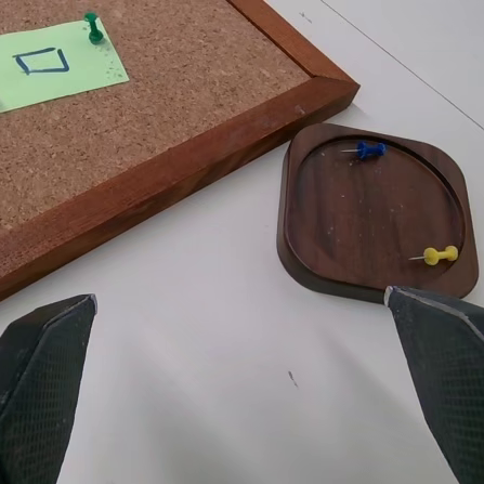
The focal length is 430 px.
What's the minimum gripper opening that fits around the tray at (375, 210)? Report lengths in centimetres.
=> 9.2 centimetres
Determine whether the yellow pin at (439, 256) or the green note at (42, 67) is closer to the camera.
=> the yellow pin
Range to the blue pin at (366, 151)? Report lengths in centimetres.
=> 20.7 centimetres
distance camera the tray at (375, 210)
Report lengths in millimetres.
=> 196 millimetres
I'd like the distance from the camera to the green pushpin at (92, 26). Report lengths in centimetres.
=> 21.5 centimetres
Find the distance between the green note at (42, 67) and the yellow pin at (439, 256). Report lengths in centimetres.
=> 20.6 centimetres
